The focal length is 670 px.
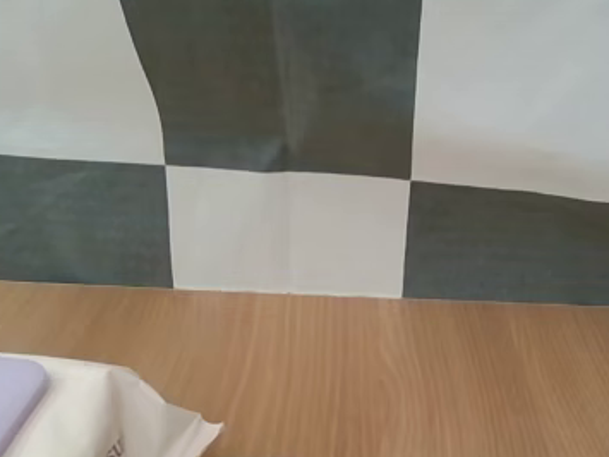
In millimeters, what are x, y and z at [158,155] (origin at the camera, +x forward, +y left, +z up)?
(429, 91, 45)

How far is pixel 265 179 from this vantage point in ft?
1.393

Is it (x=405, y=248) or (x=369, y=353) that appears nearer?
(x=369, y=353)

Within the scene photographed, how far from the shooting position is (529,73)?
361mm

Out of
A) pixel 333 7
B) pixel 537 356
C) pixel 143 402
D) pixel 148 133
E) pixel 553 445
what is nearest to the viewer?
pixel 143 402

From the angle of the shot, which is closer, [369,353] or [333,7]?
[333,7]

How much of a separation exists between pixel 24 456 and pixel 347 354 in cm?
21.1

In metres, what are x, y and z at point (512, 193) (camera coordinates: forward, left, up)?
(0.403, -0.126, 0.021)

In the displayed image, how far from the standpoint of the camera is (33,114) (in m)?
0.426

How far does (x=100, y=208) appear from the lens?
17.63 inches

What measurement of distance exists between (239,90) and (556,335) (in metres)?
0.244

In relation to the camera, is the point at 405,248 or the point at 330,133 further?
the point at 405,248

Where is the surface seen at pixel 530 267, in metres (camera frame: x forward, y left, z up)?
(0.431, -0.149, -0.025)

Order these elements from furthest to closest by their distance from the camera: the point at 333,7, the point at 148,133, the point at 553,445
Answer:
1. the point at 148,133
2. the point at 333,7
3. the point at 553,445

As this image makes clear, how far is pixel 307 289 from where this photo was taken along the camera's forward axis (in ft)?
1.483

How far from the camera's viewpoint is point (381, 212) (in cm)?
42.6

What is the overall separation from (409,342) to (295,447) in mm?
114

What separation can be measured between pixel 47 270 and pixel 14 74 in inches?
5.15

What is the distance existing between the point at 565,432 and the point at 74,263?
0.330 metres

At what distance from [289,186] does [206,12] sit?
11.4 cm

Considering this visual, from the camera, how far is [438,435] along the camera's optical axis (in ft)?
1.071

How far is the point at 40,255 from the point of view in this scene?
462mm

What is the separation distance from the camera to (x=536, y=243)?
421mm
